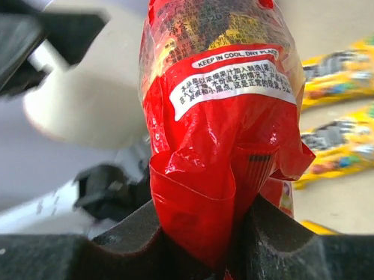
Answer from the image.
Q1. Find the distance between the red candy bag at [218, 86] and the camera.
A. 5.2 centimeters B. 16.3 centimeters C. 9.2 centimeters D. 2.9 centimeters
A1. C

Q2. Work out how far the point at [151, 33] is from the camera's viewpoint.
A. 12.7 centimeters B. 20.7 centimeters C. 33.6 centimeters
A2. A

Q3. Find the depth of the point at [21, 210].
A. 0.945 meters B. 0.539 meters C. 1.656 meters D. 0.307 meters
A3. B

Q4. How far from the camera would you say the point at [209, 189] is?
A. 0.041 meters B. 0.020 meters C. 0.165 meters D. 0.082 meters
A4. D

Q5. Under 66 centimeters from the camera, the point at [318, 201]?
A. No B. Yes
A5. B

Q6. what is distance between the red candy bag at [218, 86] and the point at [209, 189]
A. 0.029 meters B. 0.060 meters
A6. A

